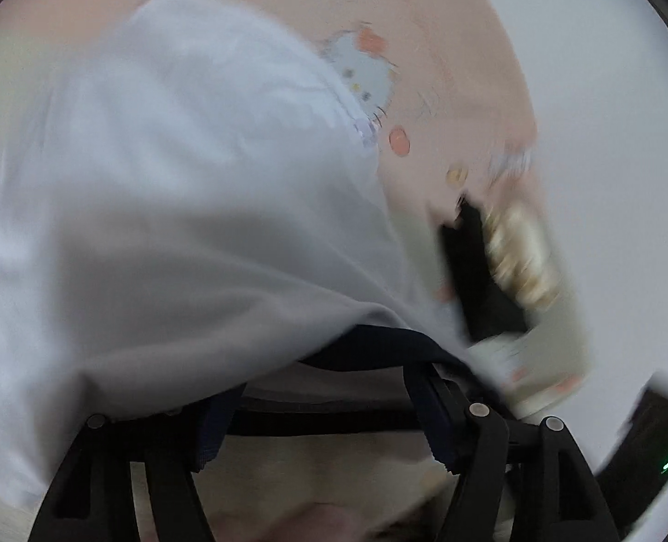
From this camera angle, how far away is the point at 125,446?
0.168 feet

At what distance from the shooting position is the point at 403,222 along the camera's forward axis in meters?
0.374

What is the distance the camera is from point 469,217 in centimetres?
42.1

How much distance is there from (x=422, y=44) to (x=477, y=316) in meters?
0.502

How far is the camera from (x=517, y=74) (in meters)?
0.515

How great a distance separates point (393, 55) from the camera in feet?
1.298

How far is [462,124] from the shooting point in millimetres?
590

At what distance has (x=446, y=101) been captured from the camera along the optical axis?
0.525 m

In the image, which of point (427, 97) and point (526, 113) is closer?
point (427, 97)

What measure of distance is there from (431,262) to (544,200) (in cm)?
45.8

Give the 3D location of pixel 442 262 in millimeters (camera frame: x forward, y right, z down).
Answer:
(422, 169, -13)

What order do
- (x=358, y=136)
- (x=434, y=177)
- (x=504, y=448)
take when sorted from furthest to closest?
1. (x=434, y=177)
2. (x=358, y=136)
3. (x=504, y=448)

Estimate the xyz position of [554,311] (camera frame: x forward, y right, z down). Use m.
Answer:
(0.490, 0.493, 0.086)

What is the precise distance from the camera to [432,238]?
0.429 metres

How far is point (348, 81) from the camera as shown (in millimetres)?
379

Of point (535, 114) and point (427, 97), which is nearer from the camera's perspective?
point (427, 97)

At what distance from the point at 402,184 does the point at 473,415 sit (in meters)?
0.429

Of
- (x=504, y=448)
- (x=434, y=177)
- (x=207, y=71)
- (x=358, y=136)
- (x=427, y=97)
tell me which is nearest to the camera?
(x=504, y=448)

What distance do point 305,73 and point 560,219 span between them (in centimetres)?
64.3

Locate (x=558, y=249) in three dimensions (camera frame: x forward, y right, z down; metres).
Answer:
(0.511, 0.523, -0.054)

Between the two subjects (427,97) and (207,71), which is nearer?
(207,71)

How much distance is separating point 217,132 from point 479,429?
0.774 ft

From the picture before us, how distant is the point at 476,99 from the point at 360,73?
364mm
